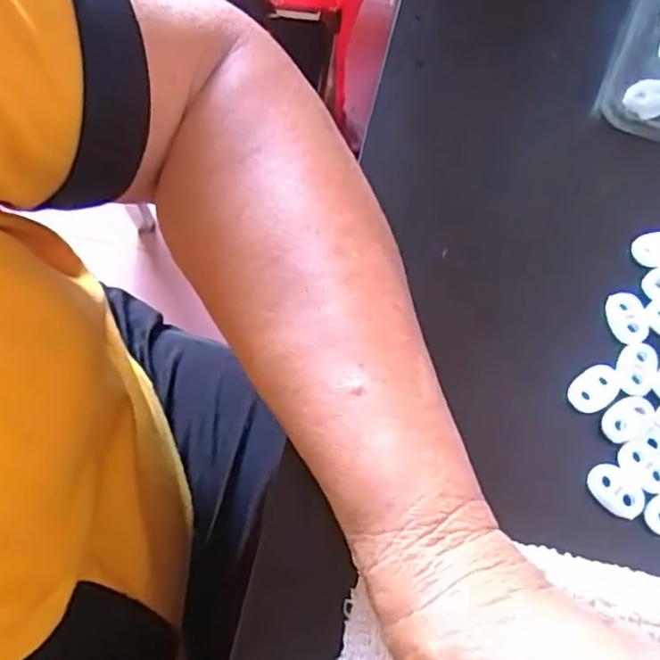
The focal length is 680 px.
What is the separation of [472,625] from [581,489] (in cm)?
11.5

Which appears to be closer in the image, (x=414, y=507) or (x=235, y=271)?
(x=414, y=507)

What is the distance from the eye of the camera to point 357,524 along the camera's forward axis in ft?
0.678

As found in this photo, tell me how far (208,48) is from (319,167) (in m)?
0.066

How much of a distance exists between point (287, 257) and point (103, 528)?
0.456 feet

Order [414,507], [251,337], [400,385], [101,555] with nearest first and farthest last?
[414,507]
[400,385]
[251,337]
[101,555]

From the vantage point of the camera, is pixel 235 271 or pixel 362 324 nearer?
pixel 362 324

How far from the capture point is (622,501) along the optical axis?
26.6 cm

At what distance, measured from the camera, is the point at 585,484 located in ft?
0.889

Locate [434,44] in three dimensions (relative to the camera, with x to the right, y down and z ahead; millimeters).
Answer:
(55, -151, 359)

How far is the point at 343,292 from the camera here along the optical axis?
23.0 cm

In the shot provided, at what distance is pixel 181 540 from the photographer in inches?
13.53

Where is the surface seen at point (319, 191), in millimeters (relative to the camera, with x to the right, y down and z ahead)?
(-4, -51, 249)

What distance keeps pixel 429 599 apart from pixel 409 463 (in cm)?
3.8

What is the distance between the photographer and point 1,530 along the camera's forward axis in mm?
219

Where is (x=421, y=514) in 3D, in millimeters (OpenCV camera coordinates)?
(26, 53, 195)

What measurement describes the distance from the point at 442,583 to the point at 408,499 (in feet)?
0.082

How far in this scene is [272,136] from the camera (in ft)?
0.836

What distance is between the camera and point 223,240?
25.6 centimetres

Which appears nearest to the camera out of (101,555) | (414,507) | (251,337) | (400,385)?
(414,507)

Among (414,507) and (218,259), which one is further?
(218,259)

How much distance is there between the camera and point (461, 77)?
0.360 m

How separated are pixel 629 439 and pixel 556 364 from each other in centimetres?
4.1
